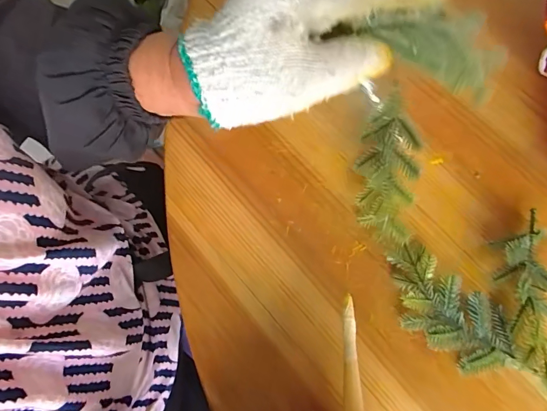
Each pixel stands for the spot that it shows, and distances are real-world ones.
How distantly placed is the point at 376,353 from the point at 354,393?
0.064m

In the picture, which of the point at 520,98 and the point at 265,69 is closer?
the point at 265,69

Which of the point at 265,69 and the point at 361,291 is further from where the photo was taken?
the point at 361,291

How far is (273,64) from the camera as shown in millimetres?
220

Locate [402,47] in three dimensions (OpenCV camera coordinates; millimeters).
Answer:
(77, -94, 239)

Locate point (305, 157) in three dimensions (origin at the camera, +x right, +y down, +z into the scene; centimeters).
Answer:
(2.7, -4.0, 33.1)

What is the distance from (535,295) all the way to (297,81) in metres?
0.221

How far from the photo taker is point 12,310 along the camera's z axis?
0.234 metres

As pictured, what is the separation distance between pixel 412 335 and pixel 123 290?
0.775 feet

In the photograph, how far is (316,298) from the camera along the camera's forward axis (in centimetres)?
29.6

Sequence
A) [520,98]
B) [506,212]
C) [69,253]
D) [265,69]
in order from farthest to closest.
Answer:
[520,98], [506,212], [69,253], [265,69]

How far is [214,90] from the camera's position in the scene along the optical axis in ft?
0.758

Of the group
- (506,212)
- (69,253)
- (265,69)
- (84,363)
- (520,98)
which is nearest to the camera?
(265,69)

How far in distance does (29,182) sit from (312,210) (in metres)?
0.195

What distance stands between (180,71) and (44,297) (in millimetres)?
162

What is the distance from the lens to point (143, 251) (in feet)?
1.303

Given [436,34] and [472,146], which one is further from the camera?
[472,146]

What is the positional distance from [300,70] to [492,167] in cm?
20.6

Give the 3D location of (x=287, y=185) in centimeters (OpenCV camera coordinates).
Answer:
(1.2, -1.6, 32.4)

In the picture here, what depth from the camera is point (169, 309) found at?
395 mm

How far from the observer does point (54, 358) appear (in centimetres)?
26.0

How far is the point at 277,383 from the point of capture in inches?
10.87

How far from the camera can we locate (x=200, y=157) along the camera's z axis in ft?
1.084
